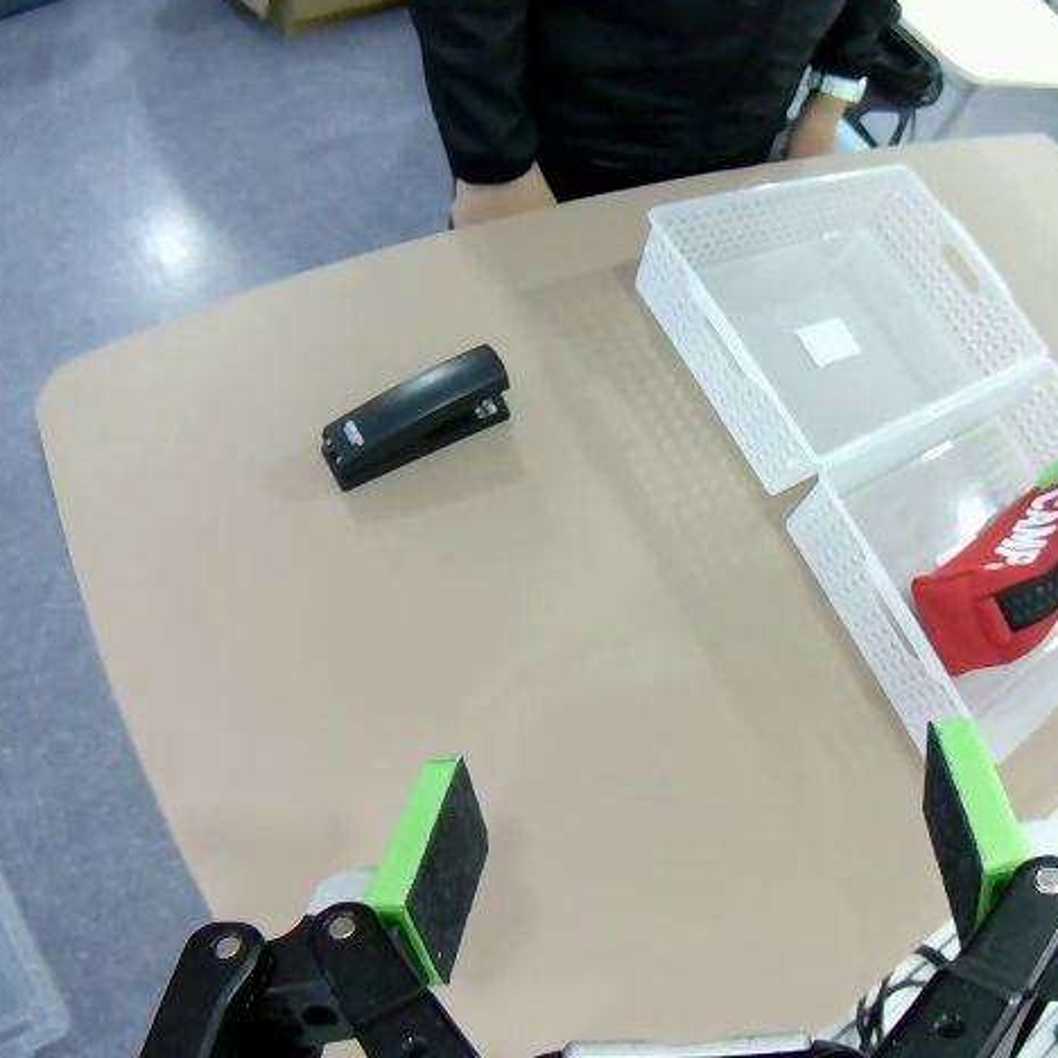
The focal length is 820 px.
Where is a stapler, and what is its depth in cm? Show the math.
Position in the image: (421, 417)
Endpoints: (324, 458), (508, 376)
Apparent size = √((508 - 324)² + (458 - 376)²) = 201 px
Physical size ≈ 11.9 cm
Depth = focal length × physical size / apparent size = 820 × 11.9 / 201 = 48.5 cm
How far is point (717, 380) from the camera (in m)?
0.557
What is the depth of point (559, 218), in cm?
60.9
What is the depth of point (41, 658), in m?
1.133
